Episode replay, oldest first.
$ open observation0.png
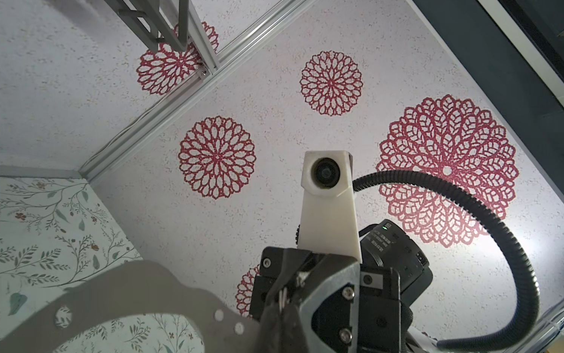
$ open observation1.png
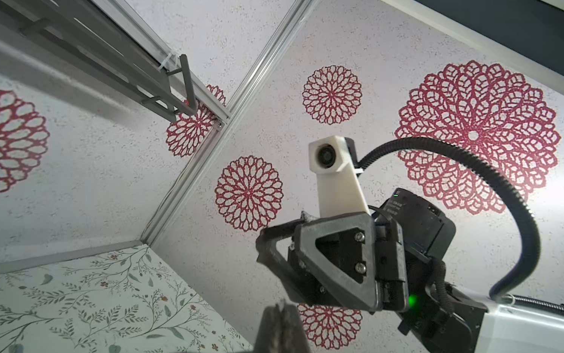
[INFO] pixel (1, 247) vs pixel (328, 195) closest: pixel (328, 195)
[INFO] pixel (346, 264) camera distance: 19cm
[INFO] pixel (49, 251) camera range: 50cm
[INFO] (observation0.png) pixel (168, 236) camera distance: 68cm
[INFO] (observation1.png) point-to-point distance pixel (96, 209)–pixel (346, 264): 58cm
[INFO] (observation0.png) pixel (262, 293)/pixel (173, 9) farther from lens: pixel (173, 9)
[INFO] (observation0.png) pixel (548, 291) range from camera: 68cm
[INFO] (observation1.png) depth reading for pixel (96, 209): 55cm
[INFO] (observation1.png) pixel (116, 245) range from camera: 65cm
